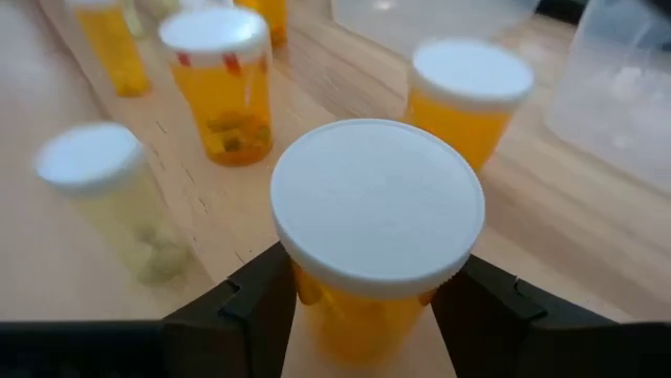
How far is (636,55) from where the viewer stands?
0.886 ft

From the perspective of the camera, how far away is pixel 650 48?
0.273 meters

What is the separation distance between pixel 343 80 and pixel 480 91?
14.3 cm

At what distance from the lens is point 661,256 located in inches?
5.94

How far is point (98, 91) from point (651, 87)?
390mm

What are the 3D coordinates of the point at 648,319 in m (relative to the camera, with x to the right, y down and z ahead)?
(0.123, 0.050, 0.132)

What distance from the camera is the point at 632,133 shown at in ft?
0.675

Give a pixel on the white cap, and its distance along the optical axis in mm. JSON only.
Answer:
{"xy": [377, 210], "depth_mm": 66}

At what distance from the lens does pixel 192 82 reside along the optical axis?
0.145 m

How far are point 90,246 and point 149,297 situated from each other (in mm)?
42

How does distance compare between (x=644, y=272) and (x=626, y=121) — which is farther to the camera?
(x=626, y=121)

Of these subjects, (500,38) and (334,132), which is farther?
(500,38)

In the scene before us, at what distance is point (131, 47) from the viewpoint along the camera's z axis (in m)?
0.212

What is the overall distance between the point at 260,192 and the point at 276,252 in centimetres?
8.6

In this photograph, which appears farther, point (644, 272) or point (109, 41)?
point (109, 41)

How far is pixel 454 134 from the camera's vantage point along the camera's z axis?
0.131 metres

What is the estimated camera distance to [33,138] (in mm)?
198

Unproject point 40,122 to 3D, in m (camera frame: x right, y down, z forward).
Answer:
(-0.182, -0.043, 0.208)
